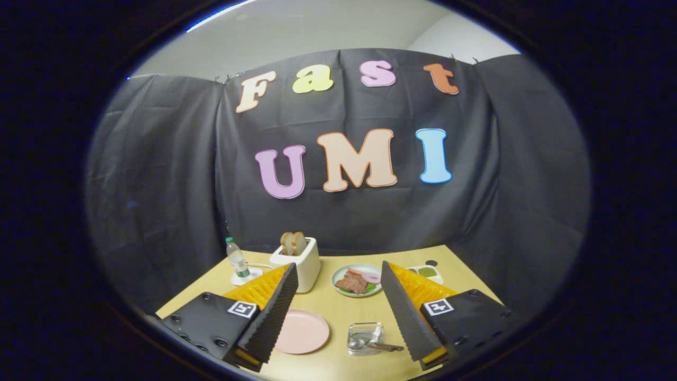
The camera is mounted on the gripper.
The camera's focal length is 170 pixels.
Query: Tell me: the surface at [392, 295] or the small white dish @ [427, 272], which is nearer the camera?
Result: The surface at [392, 295]
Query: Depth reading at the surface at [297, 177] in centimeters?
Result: Around 84.2 cm
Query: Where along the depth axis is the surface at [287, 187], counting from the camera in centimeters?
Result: Around 85.8 cm
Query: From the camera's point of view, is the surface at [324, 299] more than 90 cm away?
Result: Nope
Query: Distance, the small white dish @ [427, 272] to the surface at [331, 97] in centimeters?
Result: Around 101.4 cm
